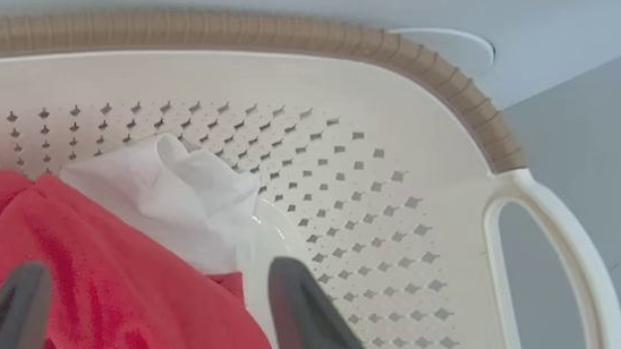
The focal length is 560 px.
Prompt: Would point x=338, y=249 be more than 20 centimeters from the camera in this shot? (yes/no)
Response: yes

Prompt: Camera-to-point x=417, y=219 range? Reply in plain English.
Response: That's 22.0 centimeters.

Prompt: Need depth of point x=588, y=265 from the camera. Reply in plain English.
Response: The depth is 16.8 centimeters.

